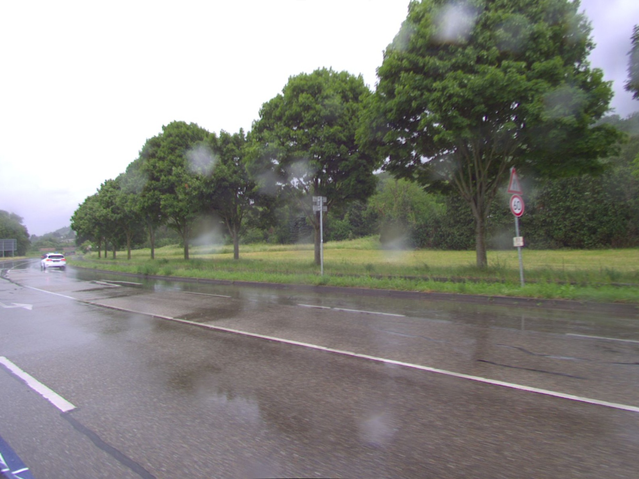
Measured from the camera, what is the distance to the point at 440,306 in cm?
1166

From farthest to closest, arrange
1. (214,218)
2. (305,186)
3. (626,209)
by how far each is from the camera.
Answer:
1. (626,209)
2. (214,218)
3. (305,186)

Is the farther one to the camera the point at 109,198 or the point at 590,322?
the point at 109,198

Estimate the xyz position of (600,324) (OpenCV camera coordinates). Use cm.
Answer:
(635, 188, 931)

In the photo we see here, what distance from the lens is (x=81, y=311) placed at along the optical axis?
9.95 m

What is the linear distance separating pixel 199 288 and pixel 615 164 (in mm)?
18166

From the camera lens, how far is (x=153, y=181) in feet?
116

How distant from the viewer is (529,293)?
33.8 feet

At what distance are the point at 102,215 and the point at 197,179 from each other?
26.4m

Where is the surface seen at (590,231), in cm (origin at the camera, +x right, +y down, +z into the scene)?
(2590, -77, 3936)

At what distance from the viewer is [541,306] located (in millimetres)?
9848

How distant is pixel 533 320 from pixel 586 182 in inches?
1513

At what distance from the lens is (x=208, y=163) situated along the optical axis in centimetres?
2990

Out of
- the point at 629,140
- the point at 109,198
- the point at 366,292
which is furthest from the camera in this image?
the point at 109,198

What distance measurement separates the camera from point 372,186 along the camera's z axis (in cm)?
2124

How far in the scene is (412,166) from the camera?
18.5m

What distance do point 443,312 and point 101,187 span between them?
6105 cm

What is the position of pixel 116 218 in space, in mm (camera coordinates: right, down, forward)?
(-24853, -2472, 47797)

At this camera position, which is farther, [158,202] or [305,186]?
[158,202]

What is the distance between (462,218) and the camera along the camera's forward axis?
47585mm

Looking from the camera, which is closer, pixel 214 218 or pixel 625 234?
pixel 214 218

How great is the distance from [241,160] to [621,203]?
34836mm

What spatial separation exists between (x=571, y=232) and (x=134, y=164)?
45959mm
